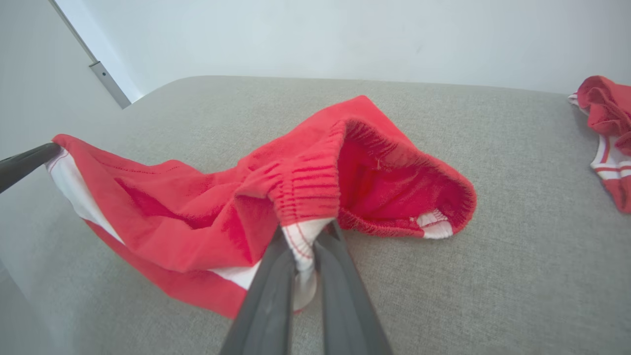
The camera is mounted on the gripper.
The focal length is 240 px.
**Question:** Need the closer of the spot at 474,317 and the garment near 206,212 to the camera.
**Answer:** the spot at 474,317

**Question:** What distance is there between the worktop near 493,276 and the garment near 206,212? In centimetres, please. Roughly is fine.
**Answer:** 21 cm

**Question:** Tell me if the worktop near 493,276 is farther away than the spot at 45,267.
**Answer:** no

